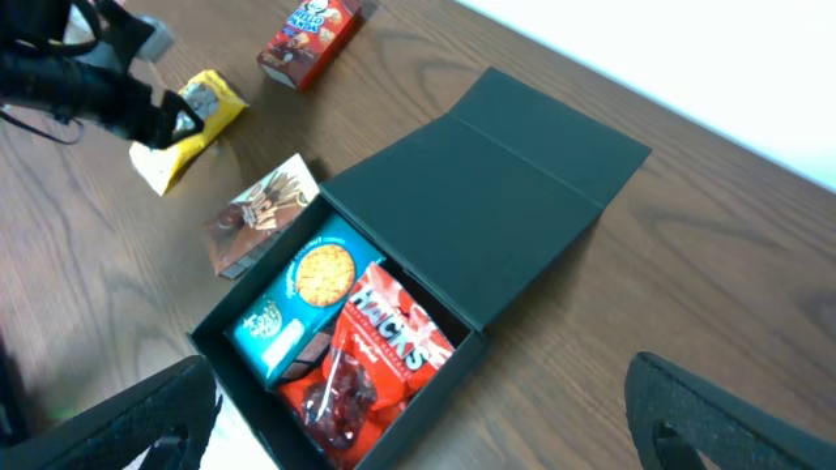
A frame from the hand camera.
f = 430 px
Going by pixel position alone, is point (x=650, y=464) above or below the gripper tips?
Below.
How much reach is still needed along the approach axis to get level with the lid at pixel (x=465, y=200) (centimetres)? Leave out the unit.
30.1
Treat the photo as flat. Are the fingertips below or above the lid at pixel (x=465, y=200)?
Below.
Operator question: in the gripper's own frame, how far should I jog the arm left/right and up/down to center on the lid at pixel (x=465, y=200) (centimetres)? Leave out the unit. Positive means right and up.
(4.6, -6.6)
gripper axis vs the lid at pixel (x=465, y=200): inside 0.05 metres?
No.
